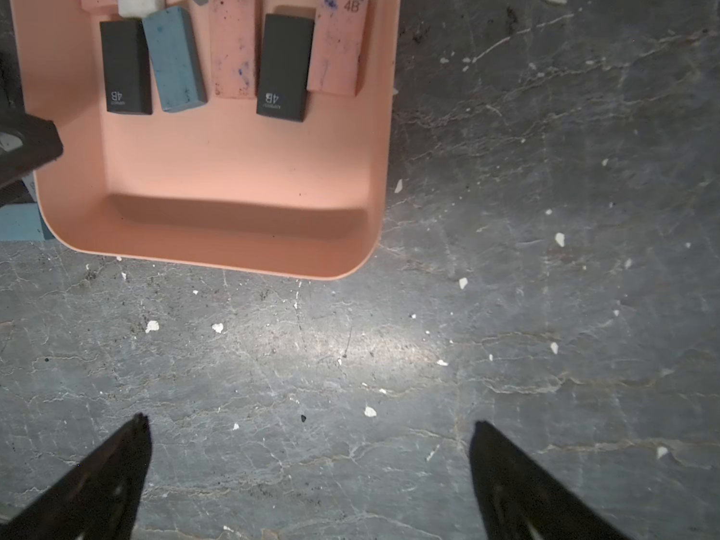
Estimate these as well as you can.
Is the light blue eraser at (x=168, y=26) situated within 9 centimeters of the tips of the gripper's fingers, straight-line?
no
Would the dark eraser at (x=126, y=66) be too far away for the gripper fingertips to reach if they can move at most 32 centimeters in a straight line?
no
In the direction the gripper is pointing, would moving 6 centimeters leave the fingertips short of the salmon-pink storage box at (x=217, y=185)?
yes
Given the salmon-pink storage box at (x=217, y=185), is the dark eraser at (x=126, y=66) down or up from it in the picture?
up
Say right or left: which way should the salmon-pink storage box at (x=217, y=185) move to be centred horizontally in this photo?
right
